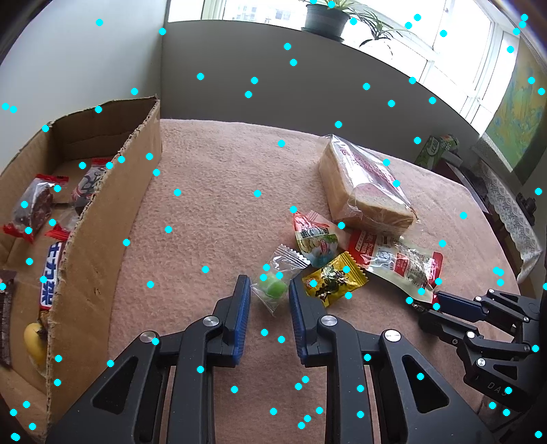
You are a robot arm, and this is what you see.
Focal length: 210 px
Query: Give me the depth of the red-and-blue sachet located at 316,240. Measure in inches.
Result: 5.4 inches from the camera.
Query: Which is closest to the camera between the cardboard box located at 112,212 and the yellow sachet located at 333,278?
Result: The cardboard box is closer to the camera.
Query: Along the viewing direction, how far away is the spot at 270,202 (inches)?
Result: Approximately 7.0 inches.
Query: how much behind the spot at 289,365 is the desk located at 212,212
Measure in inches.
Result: 2.3 inches, approximately.
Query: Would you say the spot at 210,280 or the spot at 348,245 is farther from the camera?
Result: That would be the spot at 348,245.
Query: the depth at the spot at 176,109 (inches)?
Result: Around 23.1 inches.
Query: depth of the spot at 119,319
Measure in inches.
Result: Maybe 3.6 inches.
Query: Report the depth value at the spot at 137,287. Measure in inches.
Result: Around 4.2 inches.
